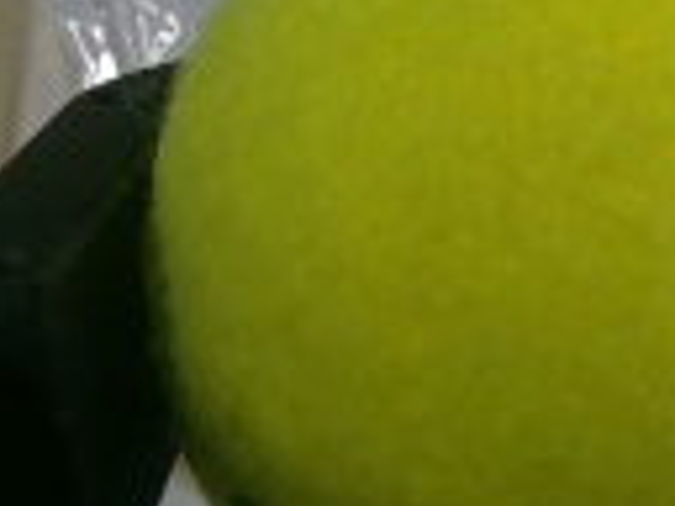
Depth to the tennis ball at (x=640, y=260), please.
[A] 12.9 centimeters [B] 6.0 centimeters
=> B
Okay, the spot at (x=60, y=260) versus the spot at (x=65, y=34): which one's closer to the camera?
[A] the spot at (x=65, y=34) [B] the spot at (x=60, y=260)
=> B
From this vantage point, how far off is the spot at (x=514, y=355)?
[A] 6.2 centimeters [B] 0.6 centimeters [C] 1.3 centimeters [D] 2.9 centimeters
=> A
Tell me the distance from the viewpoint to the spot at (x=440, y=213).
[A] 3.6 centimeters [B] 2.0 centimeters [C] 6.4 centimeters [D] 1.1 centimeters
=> C
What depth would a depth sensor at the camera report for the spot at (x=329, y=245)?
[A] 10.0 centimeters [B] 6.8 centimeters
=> B
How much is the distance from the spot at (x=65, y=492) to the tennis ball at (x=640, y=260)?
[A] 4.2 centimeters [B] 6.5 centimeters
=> A
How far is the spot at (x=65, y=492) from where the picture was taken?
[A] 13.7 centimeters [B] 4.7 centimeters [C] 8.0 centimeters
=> C
